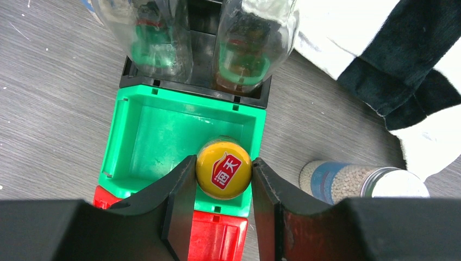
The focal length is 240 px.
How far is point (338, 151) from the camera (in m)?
0.353
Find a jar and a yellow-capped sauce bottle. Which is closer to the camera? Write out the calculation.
Jar: pixel (333, 181), depth ≈ 25.6 cm
Yellow-capped sauce bottle: pixel (223, 168), depth ≈ 13.1 cm
Depths: 13.1 < 25.6
Closer to the camera: yellow-capped sauce bottle
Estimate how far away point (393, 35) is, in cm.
22.0
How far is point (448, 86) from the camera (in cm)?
23.8
